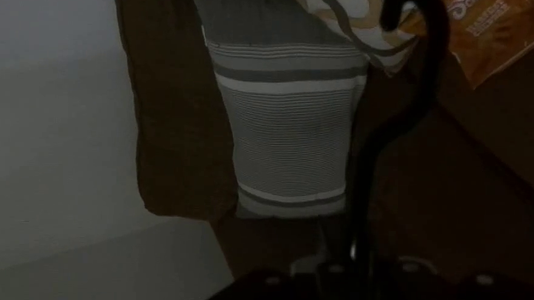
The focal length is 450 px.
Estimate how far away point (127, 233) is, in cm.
170.3
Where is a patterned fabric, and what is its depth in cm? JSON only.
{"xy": [290, 68], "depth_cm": 80.2}
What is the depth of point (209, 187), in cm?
118.2
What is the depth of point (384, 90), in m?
0.842
